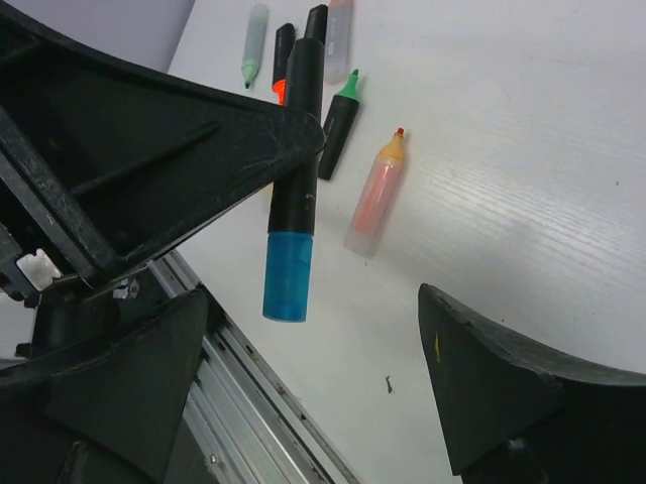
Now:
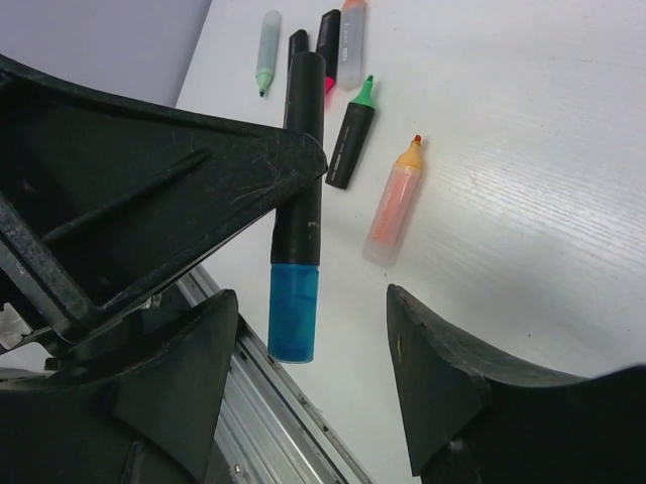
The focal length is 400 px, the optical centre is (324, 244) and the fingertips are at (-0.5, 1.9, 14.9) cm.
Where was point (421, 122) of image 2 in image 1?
[403, 116]
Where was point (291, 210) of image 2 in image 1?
[290, 183]
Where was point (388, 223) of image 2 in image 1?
[369, 212]
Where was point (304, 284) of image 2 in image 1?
[299, 251]
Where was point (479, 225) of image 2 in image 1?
[457, 215]
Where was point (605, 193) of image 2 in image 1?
[575, 185]
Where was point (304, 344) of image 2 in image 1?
[298, 305]
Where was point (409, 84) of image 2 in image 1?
[393, 79]
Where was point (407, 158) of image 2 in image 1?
[389, 150]
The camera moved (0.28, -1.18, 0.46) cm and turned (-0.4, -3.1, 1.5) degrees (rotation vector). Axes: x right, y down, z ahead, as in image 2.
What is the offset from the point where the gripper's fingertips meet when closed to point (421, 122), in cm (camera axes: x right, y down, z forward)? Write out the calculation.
Same point in image 1: (403, 116)
Lens distortion: small
Corrected for the turn = (403, 116) rotated by (0.4, 3.1, -1.5) degrees = (422, 109)
Disparity in y = 109 - 122 = -13 px
Pixels from centre = 109 - 244 = -135 px
Depth = (focal length * move down - pixels from centre * move ahead) / disparity = (400 * (-1.18) - (-135) * 0.46) / (-13) = (-472 - (-62.1)) / (-13) = -409.9 / (-13) = 31.5 cm
Right of the camera = (x - centre x) * depth / focal length = (421 - 324) * 31.5 / 400 = 7.6 cm
Down from the camera = (y - centre y) * depth / focal length = (122 - 244) * 31.5 / 400 = -9.6 cm
From the fingertips = (right, down, depth) - fingertips = (7.6, -9.6, 31.5) - (-0.5, 1.9, 14.9) = (8.1, -11.5, 16.6) cm
Would the fingertips close on that exact spot? no
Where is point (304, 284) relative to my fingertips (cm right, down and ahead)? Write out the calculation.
Same point in image 1: (299, 251)
Lens distortion: small
Corrected for the turn = (299, 251) rotated by (0.4, 3.1, -1.5) degrees = (321, 249)
Disparity in y = 249 - 284 = -35 px
Pixels from centre = 249 - 244 = 5 px
Depth = (focal length * move down - pixels from centre * move ahead) / disparity = (400 * (-1.18) - 5 * 0.46) / (-35) = (-472 - 2.3) / (-35) = -474.3 / (-35) = 13.6 cm
Right of the camera = (x - centre x) * depth / focal length = (304 - 324) * 13.6 / 400 = -0.7 cm
Down from the camera = (y - centre y) * depth / focal length = (284 - 244) * 13.6 / 400 = 1.4 cm
From the fingertips = (right, down, depth) - fingertips = (-0.7, 1.4, 13.6) - (-0.5, 1.9, 14.9) = (-0.2, -0.5, -1.3) cm
Would the fingertips close on that exact spot? maybe
